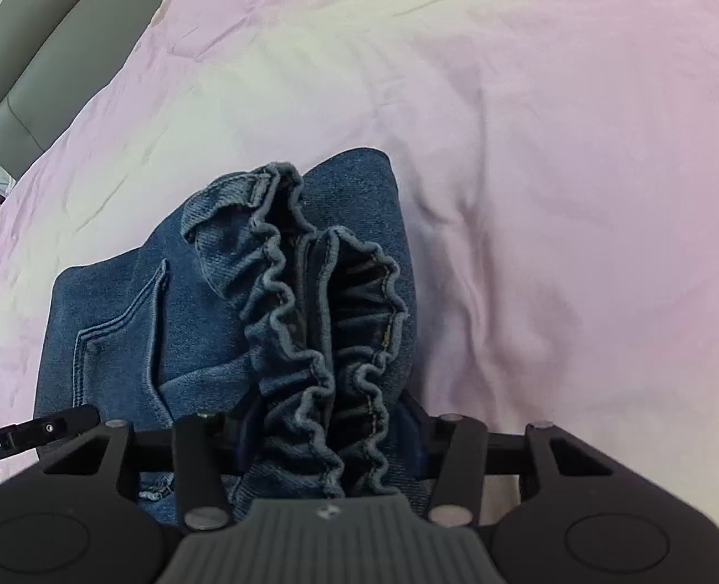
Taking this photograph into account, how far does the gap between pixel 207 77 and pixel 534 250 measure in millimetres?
462

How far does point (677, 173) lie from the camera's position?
0.158 metres

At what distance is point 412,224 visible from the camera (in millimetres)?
228

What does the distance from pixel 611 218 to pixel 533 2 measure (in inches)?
8.17

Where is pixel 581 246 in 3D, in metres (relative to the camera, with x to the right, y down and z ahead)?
(0.105, -0.022, 0.174)

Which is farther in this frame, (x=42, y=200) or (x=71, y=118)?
(x=71, y=118)

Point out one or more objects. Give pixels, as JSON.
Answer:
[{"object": "ruffled elastic waistband", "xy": [313, 315]}]

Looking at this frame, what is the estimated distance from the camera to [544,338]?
0.557ft

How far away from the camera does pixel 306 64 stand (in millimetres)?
351

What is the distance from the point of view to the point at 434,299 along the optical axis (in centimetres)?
20.4

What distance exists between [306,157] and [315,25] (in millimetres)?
198

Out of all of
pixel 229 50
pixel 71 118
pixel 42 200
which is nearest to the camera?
pixel 229 50

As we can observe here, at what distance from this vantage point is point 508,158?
21.1cm

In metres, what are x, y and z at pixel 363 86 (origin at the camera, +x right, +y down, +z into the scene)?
(0.004, -0.163, 0.300)

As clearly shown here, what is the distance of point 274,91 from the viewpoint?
1.180 ft

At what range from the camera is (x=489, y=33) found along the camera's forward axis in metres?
0.257

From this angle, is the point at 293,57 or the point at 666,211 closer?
the point at 666,211

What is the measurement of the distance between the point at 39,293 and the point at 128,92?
15.69 inches
